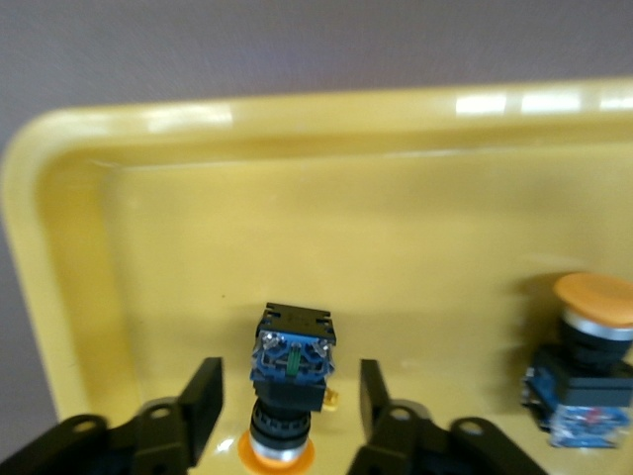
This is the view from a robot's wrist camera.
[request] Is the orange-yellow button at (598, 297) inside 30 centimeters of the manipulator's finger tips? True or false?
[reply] true
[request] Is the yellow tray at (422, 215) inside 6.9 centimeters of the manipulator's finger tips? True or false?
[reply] false
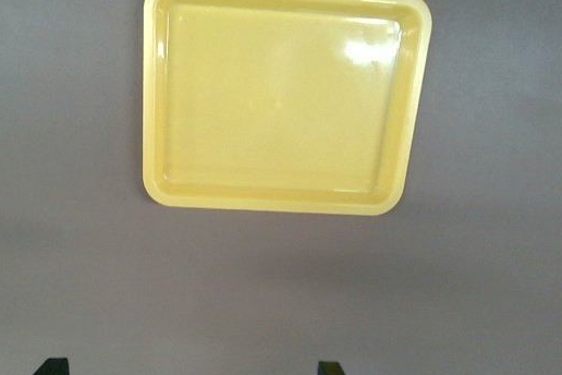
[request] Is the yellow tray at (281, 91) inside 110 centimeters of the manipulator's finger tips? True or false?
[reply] true
